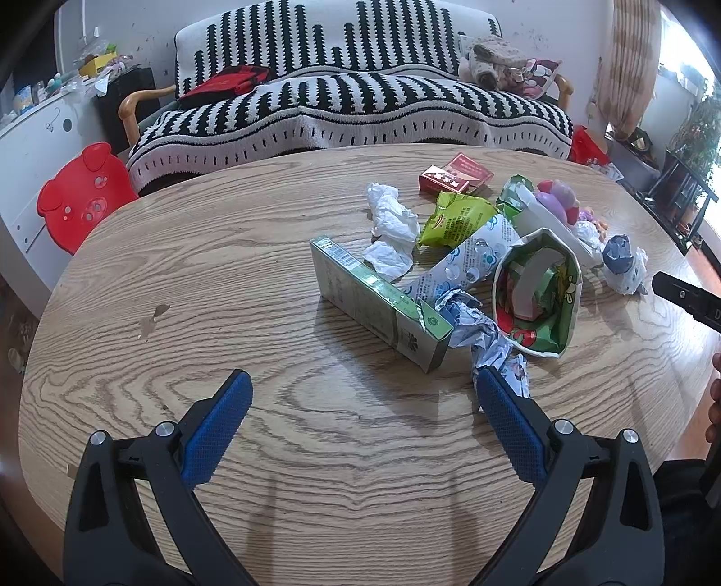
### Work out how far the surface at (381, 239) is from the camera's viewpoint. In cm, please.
24 cm

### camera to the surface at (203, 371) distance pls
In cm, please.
17 cm

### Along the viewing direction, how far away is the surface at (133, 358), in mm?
177 mm

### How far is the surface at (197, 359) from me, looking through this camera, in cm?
18 cm

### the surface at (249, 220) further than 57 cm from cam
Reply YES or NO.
NO

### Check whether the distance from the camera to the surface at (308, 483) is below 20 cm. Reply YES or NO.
YES

